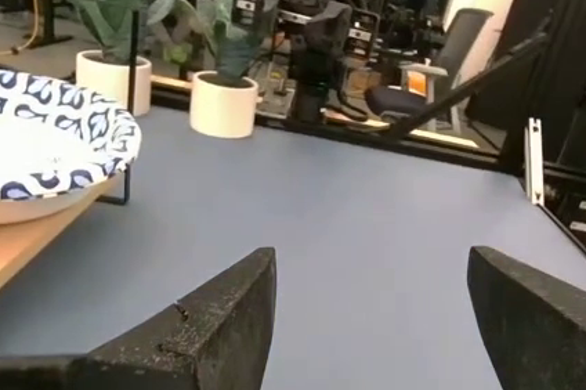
* **the bowl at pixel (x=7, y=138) horizontal side vs hand:** left
* **forward reach from the jaw tips to the bowl:** 9.6 inches
